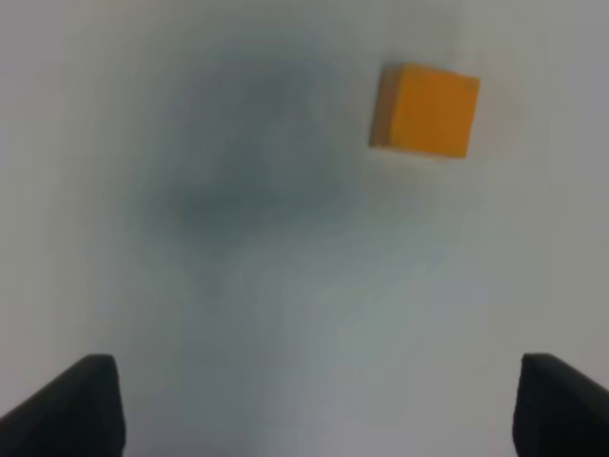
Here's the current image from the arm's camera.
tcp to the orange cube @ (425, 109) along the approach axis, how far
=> 18.7 cm
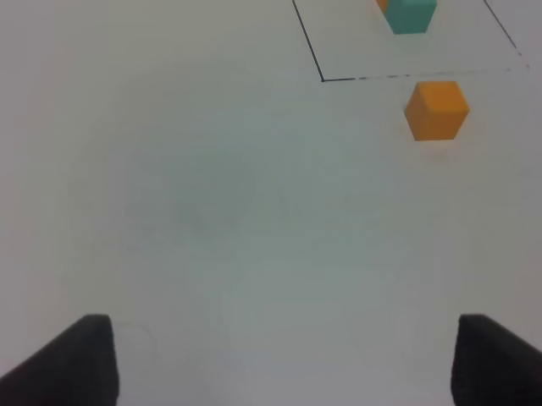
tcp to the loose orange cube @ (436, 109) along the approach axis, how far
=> 36.0 cm
